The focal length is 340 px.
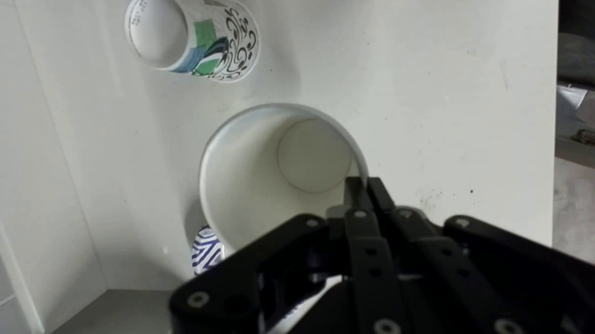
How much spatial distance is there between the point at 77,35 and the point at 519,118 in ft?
1.65

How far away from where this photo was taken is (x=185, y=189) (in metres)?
0.44

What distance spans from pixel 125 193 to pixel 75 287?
0.503 feet

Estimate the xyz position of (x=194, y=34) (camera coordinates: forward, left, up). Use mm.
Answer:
(269, 83, 106)

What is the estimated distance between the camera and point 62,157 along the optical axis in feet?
1.56

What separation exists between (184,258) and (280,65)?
0.967 feet

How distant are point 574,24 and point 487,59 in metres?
0.53

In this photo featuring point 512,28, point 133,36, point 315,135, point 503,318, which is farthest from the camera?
point 512,28

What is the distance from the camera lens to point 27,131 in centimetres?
43.2

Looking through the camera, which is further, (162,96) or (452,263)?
(162,96)

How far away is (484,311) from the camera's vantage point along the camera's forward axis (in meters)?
0.07

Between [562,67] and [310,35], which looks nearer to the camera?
[310,35]

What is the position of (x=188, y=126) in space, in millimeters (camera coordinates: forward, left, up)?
(415, 136, 51)

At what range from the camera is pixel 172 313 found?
0.261ft

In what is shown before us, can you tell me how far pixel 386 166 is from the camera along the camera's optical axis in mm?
367

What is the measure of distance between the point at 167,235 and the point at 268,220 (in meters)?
0.30

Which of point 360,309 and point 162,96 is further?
point 162,96

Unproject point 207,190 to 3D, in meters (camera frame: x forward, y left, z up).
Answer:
(0.197, 0.054, -0.013)

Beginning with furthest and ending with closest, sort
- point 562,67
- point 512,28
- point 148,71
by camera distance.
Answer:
point 562,67
point 148,71
point 512,28

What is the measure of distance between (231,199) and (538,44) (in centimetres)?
29.9

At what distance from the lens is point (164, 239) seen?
475 mm

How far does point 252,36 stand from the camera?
13.70 inches

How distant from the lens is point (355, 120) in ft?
1.19
